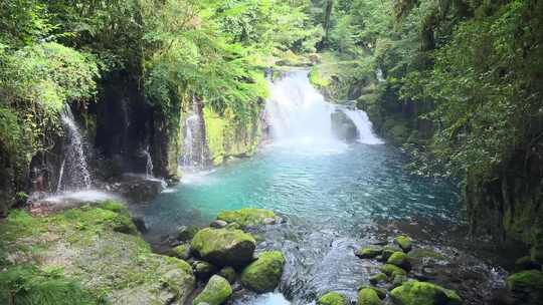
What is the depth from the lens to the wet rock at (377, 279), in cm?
837.5
